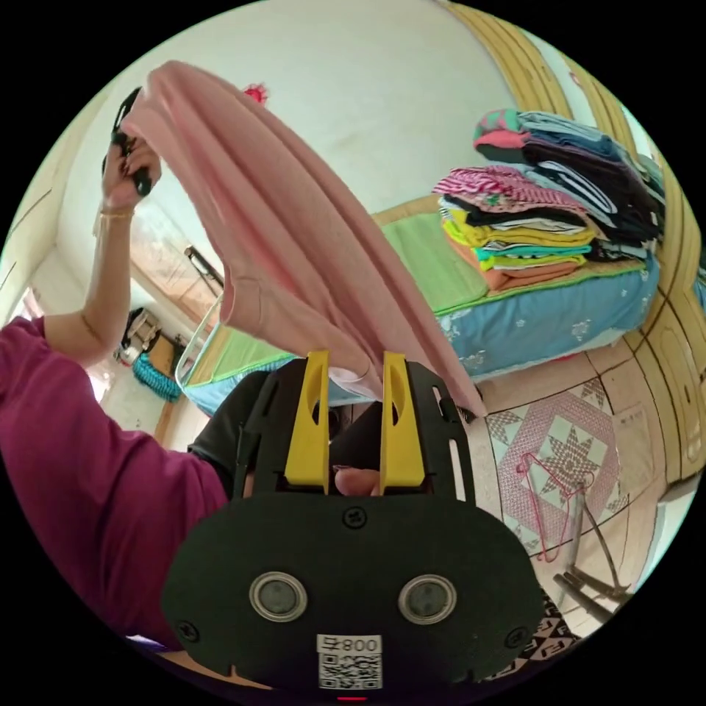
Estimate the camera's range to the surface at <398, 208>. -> 1.282 metres
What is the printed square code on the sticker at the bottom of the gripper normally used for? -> Scanning to read stored information
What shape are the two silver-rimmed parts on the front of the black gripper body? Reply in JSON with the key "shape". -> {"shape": "round"}
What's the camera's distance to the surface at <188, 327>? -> 2.748 metres
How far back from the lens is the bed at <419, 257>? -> 0.843 metres
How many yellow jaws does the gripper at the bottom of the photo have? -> The gripper has two yellow jaws.
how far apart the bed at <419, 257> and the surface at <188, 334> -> 3.671 metres
